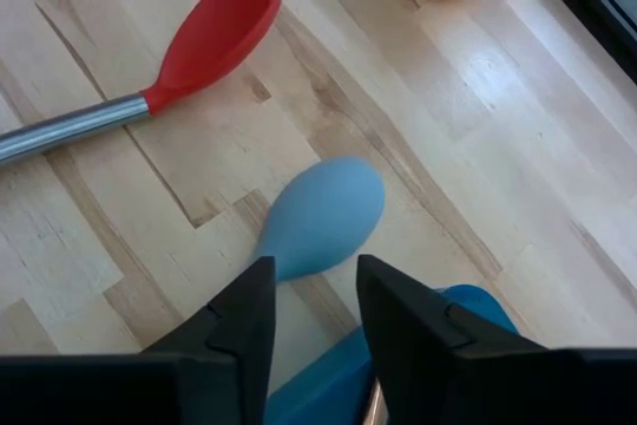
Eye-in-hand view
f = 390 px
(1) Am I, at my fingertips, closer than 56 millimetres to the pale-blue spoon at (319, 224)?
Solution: no
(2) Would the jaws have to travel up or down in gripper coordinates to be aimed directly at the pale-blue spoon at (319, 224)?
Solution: down
